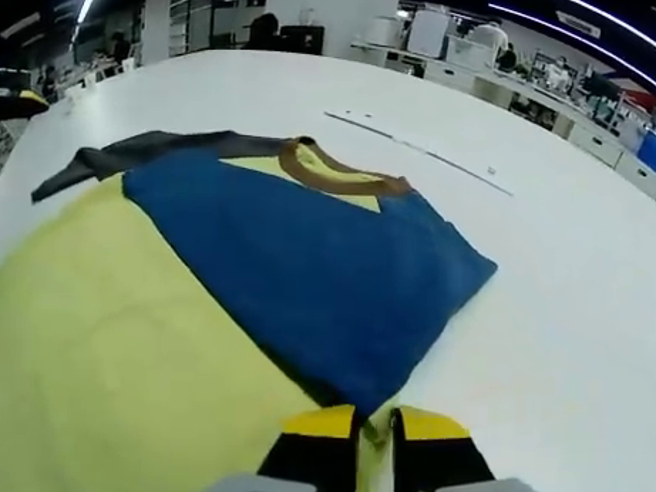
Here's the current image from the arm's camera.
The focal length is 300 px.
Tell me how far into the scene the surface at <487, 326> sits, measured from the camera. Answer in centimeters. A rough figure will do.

The camera is 16 centimeters from the surface at <487, 326>.

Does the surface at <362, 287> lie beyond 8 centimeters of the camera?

yes

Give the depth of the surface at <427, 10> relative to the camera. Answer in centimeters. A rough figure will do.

About 167 centimeters from the camera.

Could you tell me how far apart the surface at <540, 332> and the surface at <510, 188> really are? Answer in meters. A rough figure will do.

I'd say 0.21 meters.

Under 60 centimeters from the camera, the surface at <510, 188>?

yes

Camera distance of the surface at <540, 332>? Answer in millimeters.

Its depth is about 156 millimeters.

